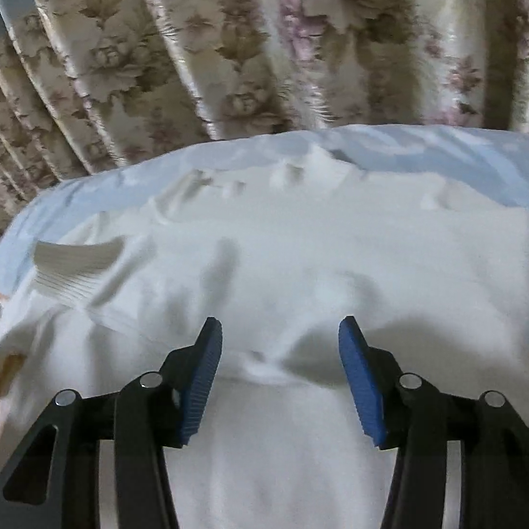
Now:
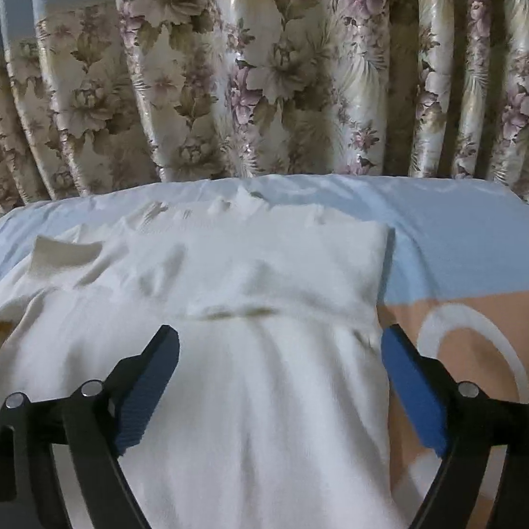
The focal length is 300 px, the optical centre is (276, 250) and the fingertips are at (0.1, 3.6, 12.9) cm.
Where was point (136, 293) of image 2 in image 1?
[164, 331]
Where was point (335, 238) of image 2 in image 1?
[471, 233]
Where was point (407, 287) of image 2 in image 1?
out of view
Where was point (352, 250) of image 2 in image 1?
[498, 256]
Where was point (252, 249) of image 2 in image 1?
[343, 250]
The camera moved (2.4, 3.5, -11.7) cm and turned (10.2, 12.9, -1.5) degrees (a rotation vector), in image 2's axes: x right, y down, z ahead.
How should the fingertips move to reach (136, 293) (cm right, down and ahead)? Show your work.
Match in image 1: (164, 331)
Lens distortion: large, but it has little effect on this depth
Corrected for the turn = (164, 331) rotated by (-10.2, -12.9, 1.5) degrees = (63, 402)
Parallax in y = 402 - 293 = 109 px
Pixels from centre = 402 - 250 = 152 px
Depth = (focal length * move down - pixels from centre * move ahead) / parallax = (300 * 3.5 - 152 * (-11.7)) / 109 = (1050 - (-1778.4)) / 109 = 2828.4 / 109 = 25.9 cm
Right of the camera ≈ -13.2 cm
Down from the camera ≈ 4.1 cm
From the fingertips = (right, down, depth) - fingertips = (-13.2, 4.1, 25.9) - (0.1, 3.6, 12.9) = (-13.3, 0.5, 13.0) cm
Would the fingertips close on that exact spot? no
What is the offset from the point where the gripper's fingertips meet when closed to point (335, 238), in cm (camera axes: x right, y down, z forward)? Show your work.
Match in image 1: (471, 233)
Lens distortion: too large to triangulate
Estimated depth ≈ 29.9 cm
Right of the camera ≈ 6.0 cm
Down from the camera ≈ -1.3 cm
From the fingertips = (right, down, depth) - fingertips = (6.0, -1.3, 29.9) - (0.1, 3.6, 12.9) = (5.9, -4.9, 17.0) cm
Would the fingertips close on that exact spot? no
